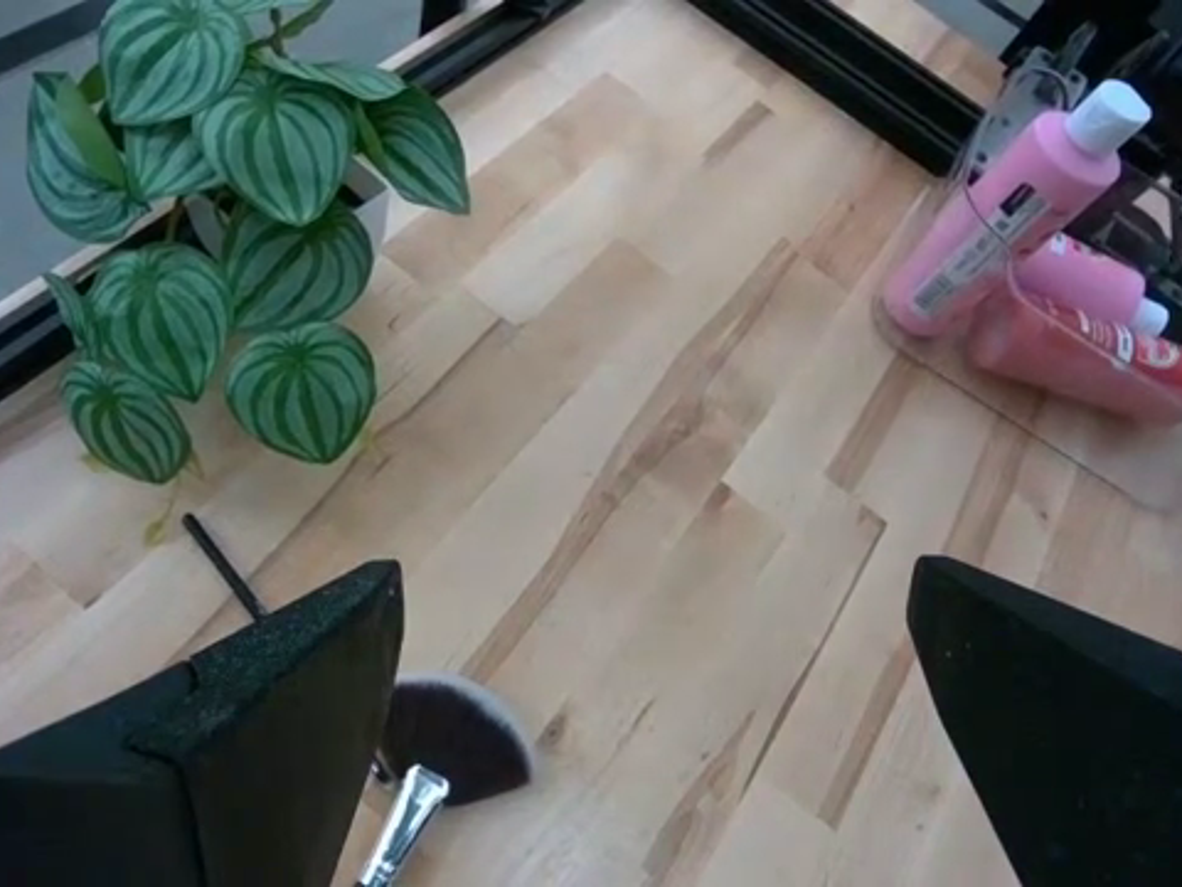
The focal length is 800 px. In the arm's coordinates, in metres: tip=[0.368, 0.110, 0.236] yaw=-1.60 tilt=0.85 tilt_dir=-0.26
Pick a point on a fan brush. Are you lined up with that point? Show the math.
Fan brush: at (437, 745)
Spot straight below the gripper: (466, 768)
Gap right in the picture ≈ -0.012 m
Gap up in the picture ≈ 0.008 m
Picture right, in the arm's axes = (cos(yaw), sin(yaw)) = (cos(-1.60), sin(-1.60)) = (-0.029, -1.000)
Picture up, in the arm's axes = (-sin(yaw), cos(yaw)) = (1.000, -0.029)
Move = gap right × picture right + gap up × picture up = -0.012 × (-0.029, -1.000) + 0.008 × (1.000, -0.029) = (0.008, 0.012) m
New position = tip + move = (0.368, 0.110) + (0.008, 0.012) = (0.376, 0.122) m
Distance to move = √(0.008² + 0.012²) = 0.014 m
Lined up (within 0.02 m)? 0.014 < 0.02, so yes
